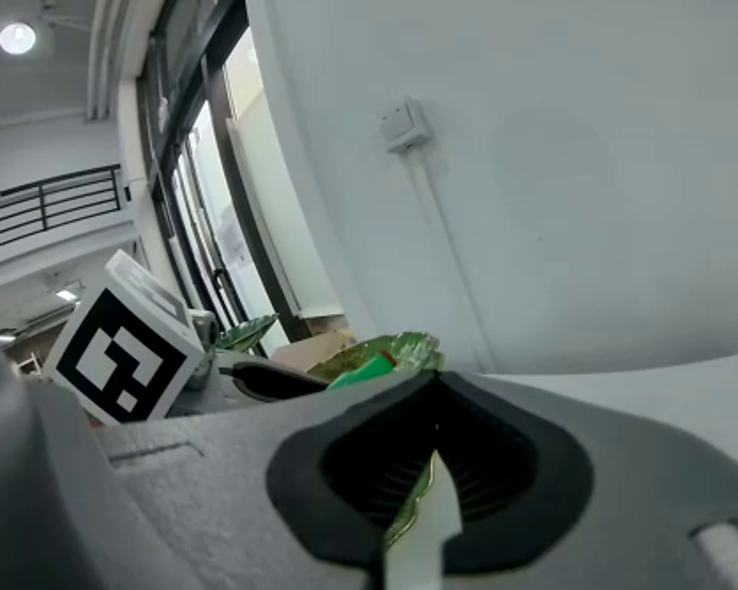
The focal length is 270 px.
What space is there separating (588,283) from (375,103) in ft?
1.81

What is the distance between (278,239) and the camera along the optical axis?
1.51 metres

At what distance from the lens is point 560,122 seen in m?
0.29

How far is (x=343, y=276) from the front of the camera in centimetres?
70.8

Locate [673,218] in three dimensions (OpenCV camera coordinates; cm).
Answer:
(45.9, -9.6, 23.1)

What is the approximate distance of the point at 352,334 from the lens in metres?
0.81

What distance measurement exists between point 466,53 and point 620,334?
0.59 metres

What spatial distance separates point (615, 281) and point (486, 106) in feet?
1.25

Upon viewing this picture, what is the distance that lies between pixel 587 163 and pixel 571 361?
0.38m

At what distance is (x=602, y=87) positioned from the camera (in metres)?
0.22

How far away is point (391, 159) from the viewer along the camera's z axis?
506 millimetres

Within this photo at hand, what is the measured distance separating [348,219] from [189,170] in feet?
7.05

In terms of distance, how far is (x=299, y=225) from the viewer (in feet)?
4.30

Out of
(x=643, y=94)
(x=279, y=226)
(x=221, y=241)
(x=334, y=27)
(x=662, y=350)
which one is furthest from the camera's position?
(x=221, y=241)

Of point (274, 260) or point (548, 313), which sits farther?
point (274, 260)

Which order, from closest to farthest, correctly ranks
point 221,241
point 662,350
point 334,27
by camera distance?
point 662,350
point 334,27
point 221,241

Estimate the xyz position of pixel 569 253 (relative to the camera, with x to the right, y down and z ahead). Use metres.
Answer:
(0.335, -0.060, 0.366)

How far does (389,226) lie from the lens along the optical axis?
0.58 meters

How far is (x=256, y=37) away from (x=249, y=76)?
84.2 centimetres

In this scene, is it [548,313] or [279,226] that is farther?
[279,226]

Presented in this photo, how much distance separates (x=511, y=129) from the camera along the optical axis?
13.39 inches

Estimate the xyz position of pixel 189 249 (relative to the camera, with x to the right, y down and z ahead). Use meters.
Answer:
(-1.914, -0.401, 2.673)

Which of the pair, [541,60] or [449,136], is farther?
[449,136]
